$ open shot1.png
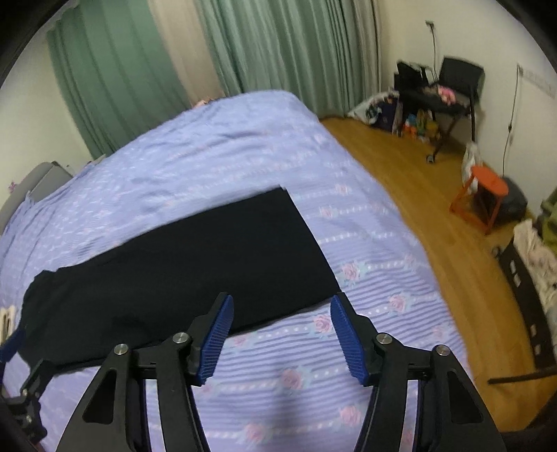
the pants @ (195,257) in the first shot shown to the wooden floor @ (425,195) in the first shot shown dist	47.9 inches
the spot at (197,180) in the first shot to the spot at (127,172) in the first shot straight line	14.7 inches
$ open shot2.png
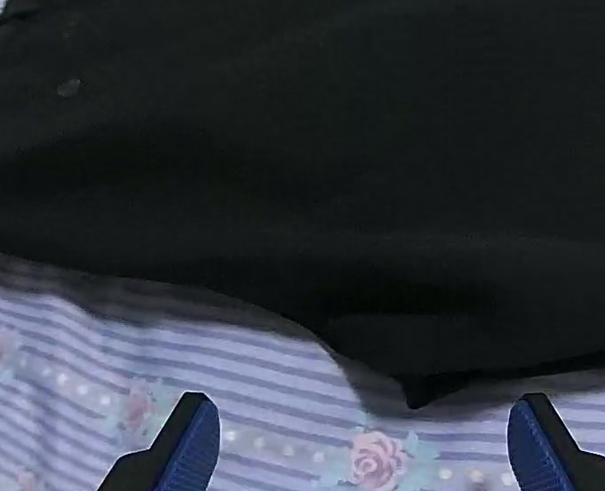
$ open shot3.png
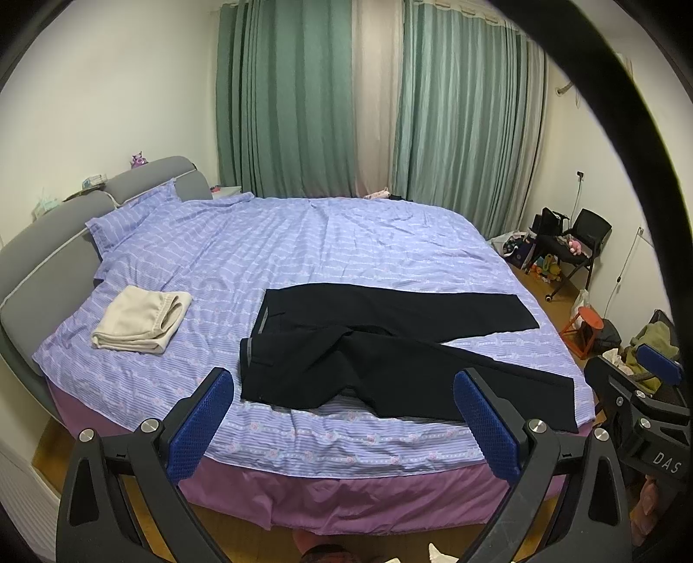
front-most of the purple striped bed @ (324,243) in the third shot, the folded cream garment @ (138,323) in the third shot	the folded cream garment
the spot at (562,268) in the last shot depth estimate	79.4 inches
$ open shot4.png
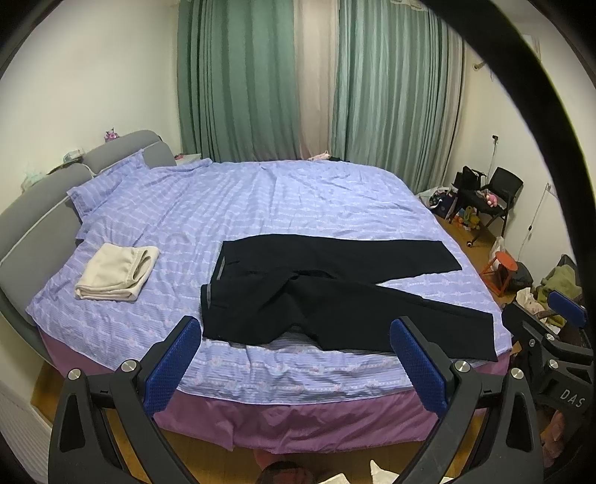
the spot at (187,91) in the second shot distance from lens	8.4 inches
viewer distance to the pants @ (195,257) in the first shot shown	10.6 inches
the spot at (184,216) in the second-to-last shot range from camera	43.6 inches
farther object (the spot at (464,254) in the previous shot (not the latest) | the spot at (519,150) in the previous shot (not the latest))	the spot at (519,150) in the previous shot (not the latest)
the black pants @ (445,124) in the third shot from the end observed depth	7.2 inches
